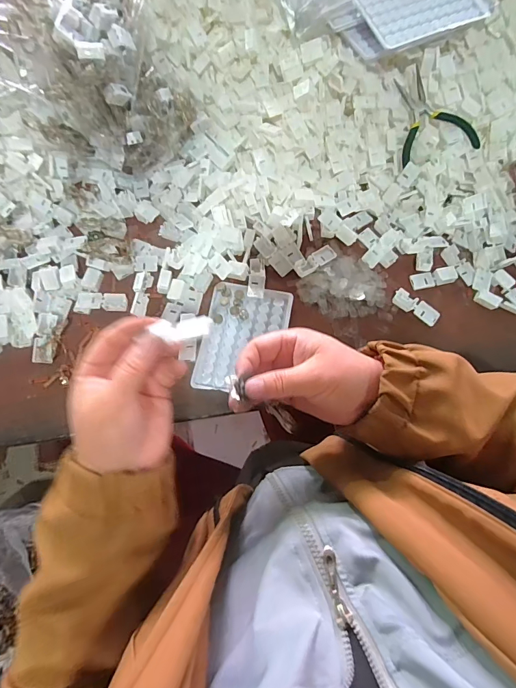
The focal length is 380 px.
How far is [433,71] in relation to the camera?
0.45 m

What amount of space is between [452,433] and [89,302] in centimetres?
40.0

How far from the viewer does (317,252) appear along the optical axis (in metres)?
0.47

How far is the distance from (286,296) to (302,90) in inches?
10.19

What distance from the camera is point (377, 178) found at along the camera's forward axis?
48.6 cm

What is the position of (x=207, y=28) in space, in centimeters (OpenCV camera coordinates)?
(-6.8, -43.2, 49.9)

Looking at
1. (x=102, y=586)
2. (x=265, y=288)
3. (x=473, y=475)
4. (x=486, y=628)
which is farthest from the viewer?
(x=265, y=288)

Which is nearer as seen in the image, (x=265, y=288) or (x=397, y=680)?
(x=397, y=680)

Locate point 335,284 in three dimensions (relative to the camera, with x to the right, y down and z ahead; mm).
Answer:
(95, -74, 459)

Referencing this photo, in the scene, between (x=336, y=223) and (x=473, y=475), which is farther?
(x=336, y=223)

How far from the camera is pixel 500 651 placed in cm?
18.1

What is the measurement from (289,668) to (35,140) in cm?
56.4

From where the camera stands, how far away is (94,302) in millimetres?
453

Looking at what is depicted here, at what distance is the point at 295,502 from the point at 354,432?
0.09m

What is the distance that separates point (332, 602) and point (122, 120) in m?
0.53

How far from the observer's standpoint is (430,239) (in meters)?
0.47

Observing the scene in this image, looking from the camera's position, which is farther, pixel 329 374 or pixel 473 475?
pixel 473 475

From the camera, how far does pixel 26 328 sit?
0.43 m

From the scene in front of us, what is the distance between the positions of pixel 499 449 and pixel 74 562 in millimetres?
326

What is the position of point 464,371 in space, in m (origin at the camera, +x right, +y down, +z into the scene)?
(0.172, 0.022, 0.315)

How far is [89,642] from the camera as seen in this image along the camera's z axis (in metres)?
0.28

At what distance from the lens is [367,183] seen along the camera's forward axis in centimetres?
49.2

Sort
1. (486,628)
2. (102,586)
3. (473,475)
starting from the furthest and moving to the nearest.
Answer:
(473,475), (102,586), (486,628)
